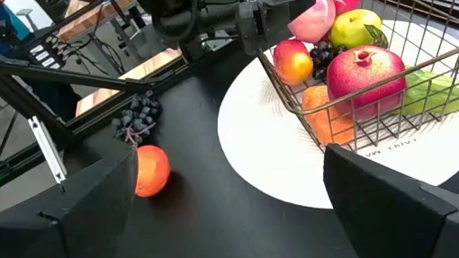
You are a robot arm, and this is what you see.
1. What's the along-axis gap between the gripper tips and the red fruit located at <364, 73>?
Still 0.183 m.
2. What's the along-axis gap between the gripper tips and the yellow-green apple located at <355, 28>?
Still 0.339 m.
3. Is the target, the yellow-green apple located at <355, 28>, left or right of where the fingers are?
Confirmed: right.
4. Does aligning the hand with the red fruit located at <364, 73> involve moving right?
yes
